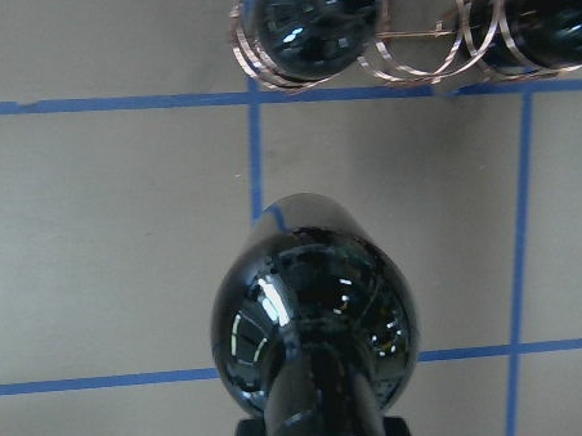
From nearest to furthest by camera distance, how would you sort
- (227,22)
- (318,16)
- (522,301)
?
(318,16) → (227,22) → (522,301)

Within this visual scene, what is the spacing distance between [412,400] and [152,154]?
1.067ft

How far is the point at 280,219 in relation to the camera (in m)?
0.24

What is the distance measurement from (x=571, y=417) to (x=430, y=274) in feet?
0.68

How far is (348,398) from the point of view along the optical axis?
13.8 cm

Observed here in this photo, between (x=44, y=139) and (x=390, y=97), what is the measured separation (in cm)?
28.8

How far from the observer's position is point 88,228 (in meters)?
0.50

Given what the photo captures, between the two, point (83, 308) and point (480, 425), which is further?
point (480, 425)

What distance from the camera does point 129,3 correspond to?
476mm

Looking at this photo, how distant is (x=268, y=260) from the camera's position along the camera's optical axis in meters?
0.20

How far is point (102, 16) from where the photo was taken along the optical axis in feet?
1.56

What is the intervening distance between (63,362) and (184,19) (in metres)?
0.31

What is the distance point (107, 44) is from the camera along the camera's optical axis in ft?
1.57

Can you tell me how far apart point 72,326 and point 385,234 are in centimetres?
28.3

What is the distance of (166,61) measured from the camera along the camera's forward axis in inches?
19.12

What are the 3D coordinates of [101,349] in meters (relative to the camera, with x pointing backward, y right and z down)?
(-0.514, -0.165, 0.114)

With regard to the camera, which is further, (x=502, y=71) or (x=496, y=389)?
(x=496, y=389)

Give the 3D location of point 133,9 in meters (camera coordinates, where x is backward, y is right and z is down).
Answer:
(-0.477, -0.125, -0.165)

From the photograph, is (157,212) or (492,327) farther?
(492,327)

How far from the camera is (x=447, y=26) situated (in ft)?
1.66

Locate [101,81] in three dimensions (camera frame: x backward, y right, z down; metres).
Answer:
(-0.482, -0.153, -0.110)

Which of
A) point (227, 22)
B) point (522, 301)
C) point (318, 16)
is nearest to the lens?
point (318, 16)

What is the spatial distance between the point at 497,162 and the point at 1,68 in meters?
0.42
